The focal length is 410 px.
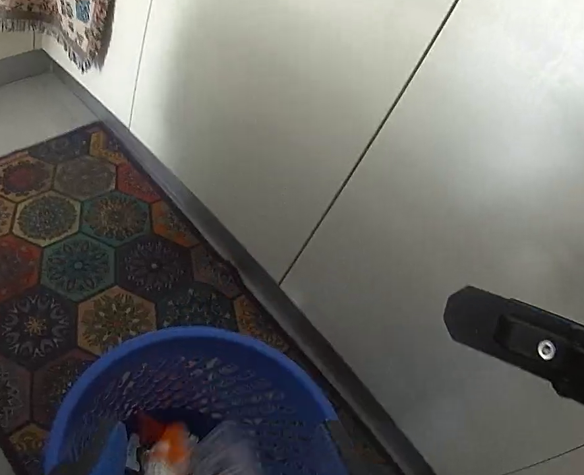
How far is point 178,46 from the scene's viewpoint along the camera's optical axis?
0.54m

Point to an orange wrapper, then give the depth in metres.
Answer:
(176,464), 0.395 metres

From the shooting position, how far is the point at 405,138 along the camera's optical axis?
0.39m

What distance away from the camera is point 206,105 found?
54.9 cm

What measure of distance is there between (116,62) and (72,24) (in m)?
0.14

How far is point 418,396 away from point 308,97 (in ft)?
1.28

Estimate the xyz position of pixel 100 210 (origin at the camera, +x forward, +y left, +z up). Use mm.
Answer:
(673, 339, 58)

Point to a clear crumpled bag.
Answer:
(225, 472)

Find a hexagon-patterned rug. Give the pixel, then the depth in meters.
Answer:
(66, 258), 0.582 meters

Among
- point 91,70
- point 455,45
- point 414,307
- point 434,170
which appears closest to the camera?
point 455,45

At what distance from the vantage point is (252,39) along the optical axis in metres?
0.45

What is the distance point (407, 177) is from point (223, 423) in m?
0.34

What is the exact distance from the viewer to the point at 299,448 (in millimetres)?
361

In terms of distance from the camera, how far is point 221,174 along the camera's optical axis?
1.927ft

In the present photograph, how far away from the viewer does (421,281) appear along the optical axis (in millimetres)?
436

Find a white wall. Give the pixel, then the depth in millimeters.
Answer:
(357, 60), 387 millimeters

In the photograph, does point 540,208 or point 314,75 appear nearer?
point 540,208

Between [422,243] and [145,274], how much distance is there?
431 mm

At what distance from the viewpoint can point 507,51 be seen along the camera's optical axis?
0.29m

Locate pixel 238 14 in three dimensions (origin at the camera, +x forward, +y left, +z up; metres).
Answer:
(0.449, 0.052, 0.280)

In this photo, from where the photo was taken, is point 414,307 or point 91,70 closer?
point 414,307
